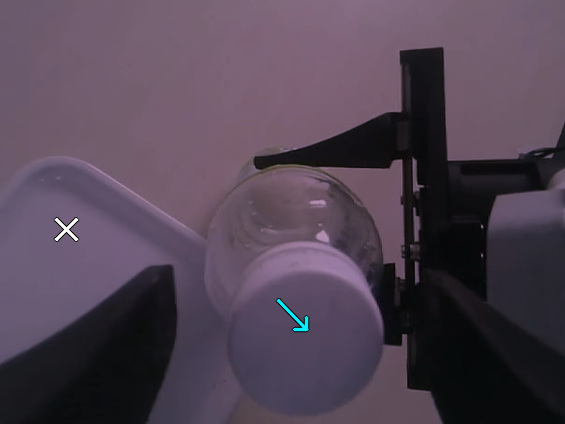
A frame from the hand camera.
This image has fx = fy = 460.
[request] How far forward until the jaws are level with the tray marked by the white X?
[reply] 16.5 centimetres
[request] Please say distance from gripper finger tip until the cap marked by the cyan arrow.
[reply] 1.6 centimetres
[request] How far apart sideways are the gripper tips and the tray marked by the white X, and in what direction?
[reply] left 14.8 centimetres
